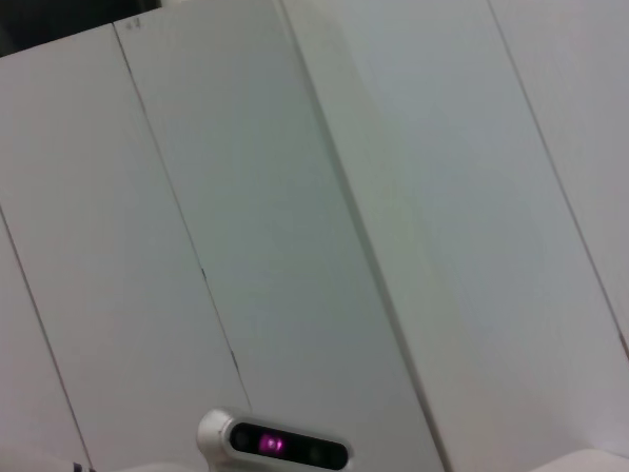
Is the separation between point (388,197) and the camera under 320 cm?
Yes
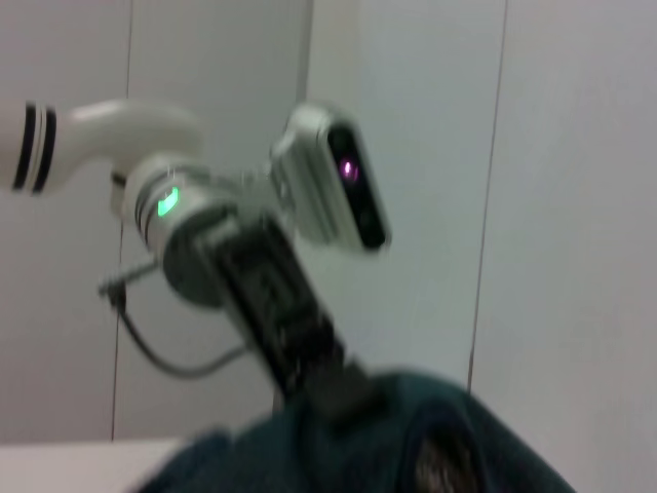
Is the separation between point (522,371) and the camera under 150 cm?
Yes
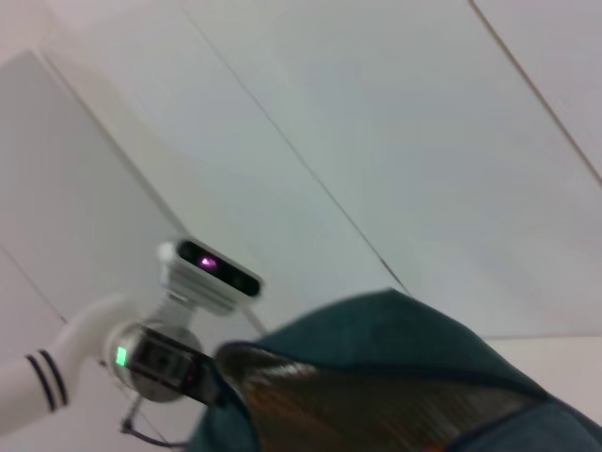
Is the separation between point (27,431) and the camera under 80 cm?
No
